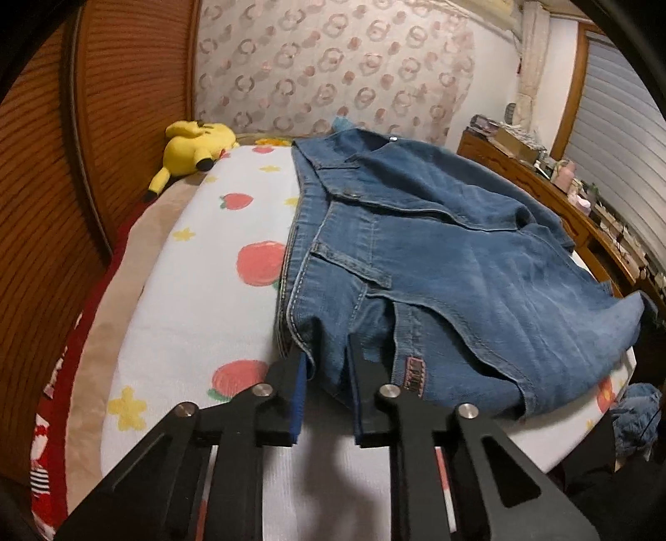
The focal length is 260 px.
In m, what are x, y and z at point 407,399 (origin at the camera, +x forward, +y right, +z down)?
(0.073, 0.026, 0.038)

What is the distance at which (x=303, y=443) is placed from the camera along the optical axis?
0.105 meters

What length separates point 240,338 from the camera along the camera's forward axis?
138 mm

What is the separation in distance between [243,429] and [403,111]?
2.253 meters

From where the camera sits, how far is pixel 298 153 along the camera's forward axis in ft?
1.129

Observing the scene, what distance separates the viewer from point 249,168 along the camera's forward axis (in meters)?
0.295

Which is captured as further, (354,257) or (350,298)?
(354,257)

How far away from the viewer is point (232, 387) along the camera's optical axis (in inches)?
4.63

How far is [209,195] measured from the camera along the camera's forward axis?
0.237 m

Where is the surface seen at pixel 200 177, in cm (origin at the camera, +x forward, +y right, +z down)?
(70.9, -40.1, -32.9)

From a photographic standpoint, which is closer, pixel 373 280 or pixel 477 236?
pixel 373 280

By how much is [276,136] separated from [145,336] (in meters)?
1.394

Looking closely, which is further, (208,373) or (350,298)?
(350,298)

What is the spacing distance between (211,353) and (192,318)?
1.07 inches

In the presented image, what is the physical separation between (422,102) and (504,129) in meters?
0.702

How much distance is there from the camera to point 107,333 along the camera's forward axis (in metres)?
0.327

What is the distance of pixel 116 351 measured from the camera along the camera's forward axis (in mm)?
312

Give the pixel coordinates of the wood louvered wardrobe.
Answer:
(49, 187)
